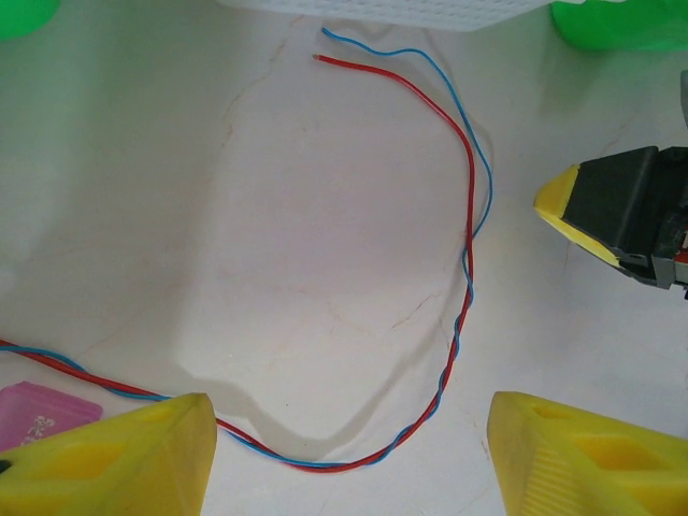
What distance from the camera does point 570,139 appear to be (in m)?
0.343

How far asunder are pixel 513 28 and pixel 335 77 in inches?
6.58

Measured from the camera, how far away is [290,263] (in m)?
0.239

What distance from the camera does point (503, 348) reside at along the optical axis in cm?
29.6

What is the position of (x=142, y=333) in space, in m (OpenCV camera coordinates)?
(-0.099, 0.037, 0.206)

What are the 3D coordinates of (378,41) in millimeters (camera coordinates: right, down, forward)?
(22, -142, 276)

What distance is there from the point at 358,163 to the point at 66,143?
0.155 meters

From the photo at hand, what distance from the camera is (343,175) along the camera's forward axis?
0.258 metres

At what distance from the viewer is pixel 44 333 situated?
19.0cm

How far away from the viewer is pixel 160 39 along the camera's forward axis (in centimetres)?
22.1

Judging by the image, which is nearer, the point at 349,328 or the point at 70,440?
the point at 70,440

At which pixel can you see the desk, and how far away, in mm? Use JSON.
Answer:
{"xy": [270, 215], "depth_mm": 237}

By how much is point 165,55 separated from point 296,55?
74 mm

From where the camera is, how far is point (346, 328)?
0.819 feet

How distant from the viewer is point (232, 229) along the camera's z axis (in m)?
0.228

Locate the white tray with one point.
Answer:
(430, 12)

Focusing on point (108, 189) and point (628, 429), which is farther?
point (108, 189)

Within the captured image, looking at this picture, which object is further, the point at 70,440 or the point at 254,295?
the point at 254,295

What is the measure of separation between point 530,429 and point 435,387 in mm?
206
